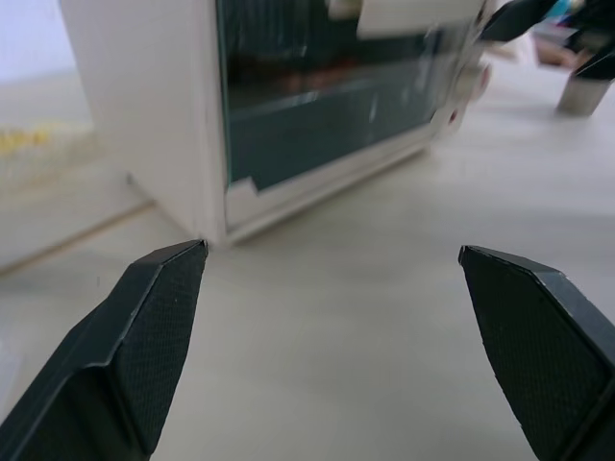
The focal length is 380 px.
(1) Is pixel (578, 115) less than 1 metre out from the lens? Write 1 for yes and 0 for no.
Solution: 1
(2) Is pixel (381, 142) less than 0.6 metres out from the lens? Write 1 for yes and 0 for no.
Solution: 1
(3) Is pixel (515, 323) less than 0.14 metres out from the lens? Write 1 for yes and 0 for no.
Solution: 1
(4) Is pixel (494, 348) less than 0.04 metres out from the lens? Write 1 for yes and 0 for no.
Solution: 0
